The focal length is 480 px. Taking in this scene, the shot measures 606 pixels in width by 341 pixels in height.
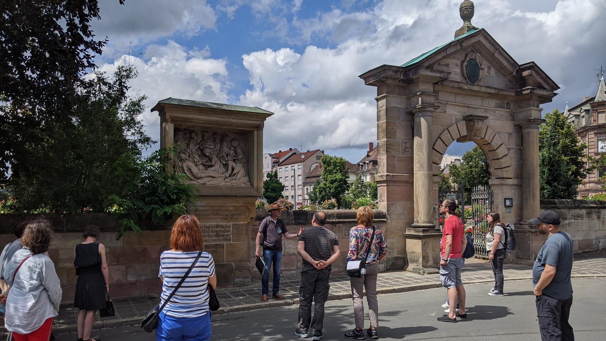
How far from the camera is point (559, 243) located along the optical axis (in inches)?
189

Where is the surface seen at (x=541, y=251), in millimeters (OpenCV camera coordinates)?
(2466, 841, 4957)

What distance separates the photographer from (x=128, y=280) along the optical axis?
907cm

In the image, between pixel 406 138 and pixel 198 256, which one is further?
pixel 406 138

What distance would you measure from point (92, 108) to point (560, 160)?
61.9 feet

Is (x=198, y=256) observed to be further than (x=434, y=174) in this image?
No

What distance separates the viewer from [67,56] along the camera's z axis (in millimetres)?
7387

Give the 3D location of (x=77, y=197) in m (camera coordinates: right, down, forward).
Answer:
(-4.14, 0.50, 8.80)

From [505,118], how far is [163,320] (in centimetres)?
1374

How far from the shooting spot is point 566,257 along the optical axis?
483cm

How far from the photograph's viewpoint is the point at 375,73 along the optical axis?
12875mm

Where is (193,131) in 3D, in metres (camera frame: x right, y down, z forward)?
(-2.37, -0.85, 10.34)

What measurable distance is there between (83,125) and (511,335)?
796 centimetres

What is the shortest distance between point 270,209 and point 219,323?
2.54 metres

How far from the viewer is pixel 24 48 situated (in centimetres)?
729

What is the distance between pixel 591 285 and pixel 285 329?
7.76 meters

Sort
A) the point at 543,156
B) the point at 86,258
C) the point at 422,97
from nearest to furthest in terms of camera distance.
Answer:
the point at 86,258 < the point at 422,97 < the point at 543,156

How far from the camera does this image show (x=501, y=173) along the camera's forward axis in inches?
589

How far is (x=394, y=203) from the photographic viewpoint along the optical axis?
1284 centimetres

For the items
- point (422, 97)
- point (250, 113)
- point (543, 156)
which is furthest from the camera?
point (543, 156)

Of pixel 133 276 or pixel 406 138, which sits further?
pixel 406 138

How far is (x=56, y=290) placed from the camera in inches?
176

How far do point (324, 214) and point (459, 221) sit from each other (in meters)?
2.28
